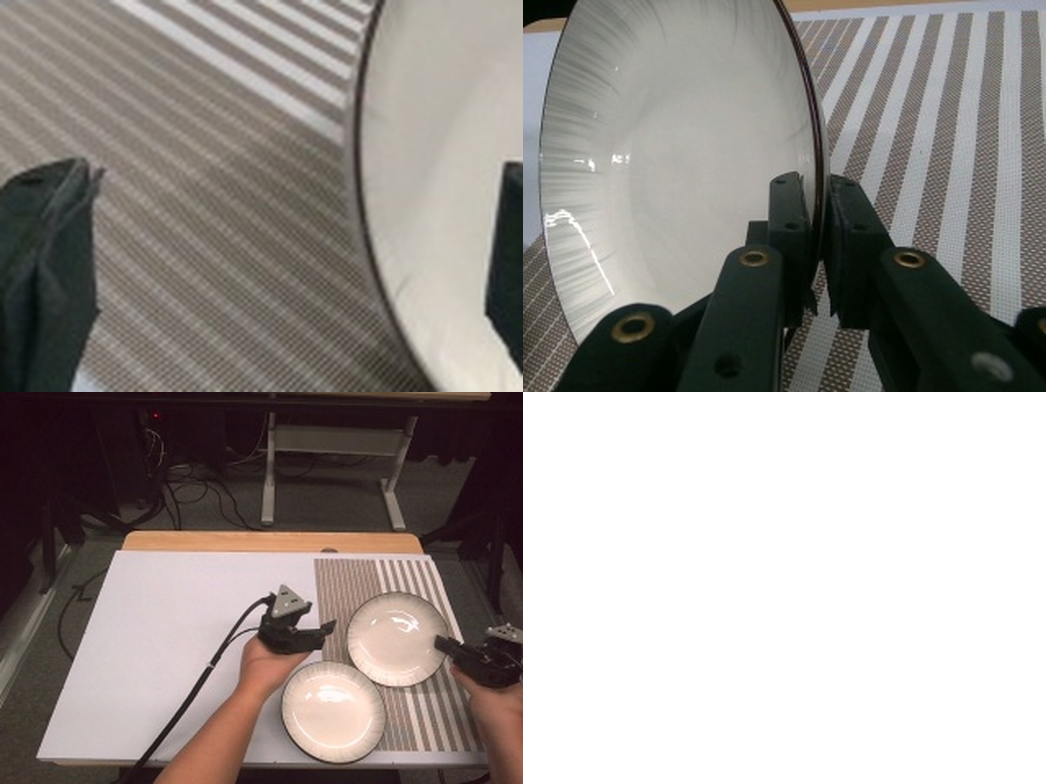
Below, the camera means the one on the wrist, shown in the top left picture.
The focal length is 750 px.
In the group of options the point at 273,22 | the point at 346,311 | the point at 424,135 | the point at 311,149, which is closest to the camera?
the point at 424,135

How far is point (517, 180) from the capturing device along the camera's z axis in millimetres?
97

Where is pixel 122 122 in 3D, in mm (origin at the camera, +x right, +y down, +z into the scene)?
(-57, -30, 303)

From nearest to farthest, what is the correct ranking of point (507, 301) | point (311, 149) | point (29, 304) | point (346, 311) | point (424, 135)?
point (29, 304) → point (507, 301) → point (424, 135) → point (346, 311) → point (311, 149)

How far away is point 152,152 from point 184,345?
91 mm

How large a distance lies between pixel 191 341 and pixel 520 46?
0.466 feet

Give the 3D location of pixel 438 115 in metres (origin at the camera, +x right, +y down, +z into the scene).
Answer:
(0.053, -0.024, 0.226)

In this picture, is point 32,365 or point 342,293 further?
point 342,293

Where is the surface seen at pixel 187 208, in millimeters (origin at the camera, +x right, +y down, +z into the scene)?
(-27, 4, 273)

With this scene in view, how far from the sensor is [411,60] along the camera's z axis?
0.21 meters

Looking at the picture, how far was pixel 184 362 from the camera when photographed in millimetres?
224

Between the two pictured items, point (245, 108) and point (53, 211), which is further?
point (245, 108)

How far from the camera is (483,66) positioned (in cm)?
23.7

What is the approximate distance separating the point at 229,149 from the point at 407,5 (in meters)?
0.11

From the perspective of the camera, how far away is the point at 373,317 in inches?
9.90

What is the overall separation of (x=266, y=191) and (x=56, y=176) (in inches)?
7.72

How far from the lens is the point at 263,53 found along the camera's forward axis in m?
0.36

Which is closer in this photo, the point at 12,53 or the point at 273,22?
the point at 12,53

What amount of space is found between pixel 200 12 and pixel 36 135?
0.426ft

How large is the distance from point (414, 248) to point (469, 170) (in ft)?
0.13

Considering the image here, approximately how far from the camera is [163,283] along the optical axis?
9.67 inches

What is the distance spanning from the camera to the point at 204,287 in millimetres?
247

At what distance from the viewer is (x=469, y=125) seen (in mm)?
235
